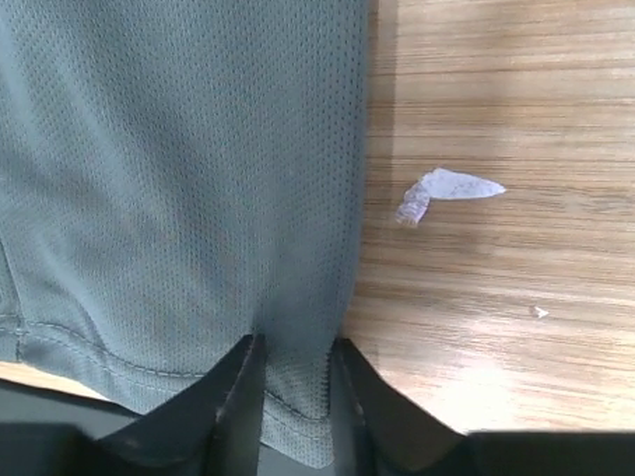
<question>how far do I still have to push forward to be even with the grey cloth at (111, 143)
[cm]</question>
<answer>The grey cloth at (111, 143): 3.1cm.</answer>
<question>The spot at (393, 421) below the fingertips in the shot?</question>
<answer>Yes.</answer>
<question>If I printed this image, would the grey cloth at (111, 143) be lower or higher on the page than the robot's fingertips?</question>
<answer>In the image, the grey cloth at (111, 143) appears higher than the robot's fingertips.</answer>
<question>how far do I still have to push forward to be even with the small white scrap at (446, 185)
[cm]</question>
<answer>The small white scrap at (446, 185): 0.9cm.</answer>
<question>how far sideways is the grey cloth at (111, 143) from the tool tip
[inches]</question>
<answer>1.8in left to line up with the grey cloth at (111, 143).</answer>
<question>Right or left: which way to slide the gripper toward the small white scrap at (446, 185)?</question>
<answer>Right for the small white scrap at (446, 185).</answer>
